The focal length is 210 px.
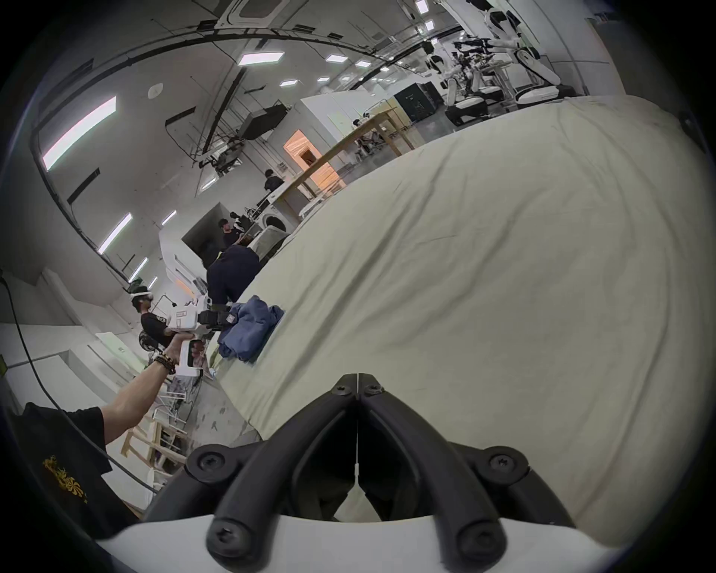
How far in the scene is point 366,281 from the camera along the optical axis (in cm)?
32.2

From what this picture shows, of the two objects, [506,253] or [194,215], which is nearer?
[506,253]

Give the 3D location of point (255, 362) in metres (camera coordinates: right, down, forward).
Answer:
(-0.207, 0.154, 0.377)

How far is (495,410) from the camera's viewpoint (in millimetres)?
109

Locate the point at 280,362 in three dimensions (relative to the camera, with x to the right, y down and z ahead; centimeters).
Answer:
(-12.9, 12.6, 32.2)

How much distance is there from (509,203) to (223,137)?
8.467 meters

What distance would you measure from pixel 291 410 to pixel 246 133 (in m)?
7.537

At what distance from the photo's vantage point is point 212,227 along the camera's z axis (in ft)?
20.151

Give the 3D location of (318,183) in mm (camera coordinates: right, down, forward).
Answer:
(-1461, -3817, 7137)

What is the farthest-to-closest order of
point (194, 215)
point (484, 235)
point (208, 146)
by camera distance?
point (194, 215), point (208, 146), point (484, 235)

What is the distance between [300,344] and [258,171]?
28.378ft

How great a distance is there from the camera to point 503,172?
0.280 metres

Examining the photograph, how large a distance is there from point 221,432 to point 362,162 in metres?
6.944

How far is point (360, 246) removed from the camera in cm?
42.5

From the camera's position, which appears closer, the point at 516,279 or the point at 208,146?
the point at 516,279

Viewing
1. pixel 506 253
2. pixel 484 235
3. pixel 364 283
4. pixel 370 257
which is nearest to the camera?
pixel 506 253

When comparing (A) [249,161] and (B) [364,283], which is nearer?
(B) [364,283]

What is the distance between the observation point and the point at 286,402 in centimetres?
24.7

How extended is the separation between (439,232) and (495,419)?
0.251 meters

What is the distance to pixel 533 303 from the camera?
0.139m

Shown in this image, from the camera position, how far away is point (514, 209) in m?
0.216

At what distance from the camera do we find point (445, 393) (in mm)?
143

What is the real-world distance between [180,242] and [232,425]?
21.259 feet
